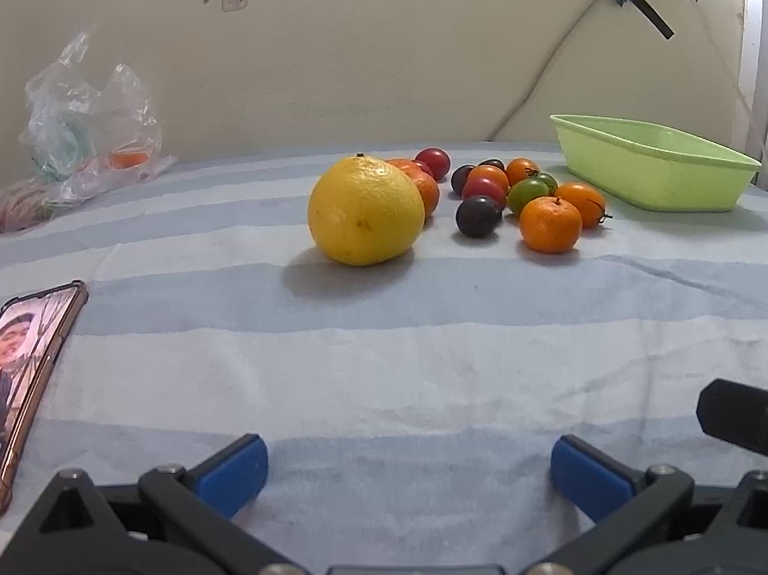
Edge to edge, how wide is the big yellow citrus fruit at x=365, y=213? [mm] Answer in a sentence.
Answer: I'd put it at 63 mm.
In terms of depth, which comes first from the camera: the plastic bag at x=92, y=141 or the striped blue cloth at x=412, y=391? Answer in a sentence.
Answer: The nearer one is the striped blue cloth.
Can you see whether the big yellow citrus fruit at x=365, y=213 or the light green tub at x=655, y=166 is farther from the camera? Answer in a sentence.
Answer: The light green tub is the farther one.
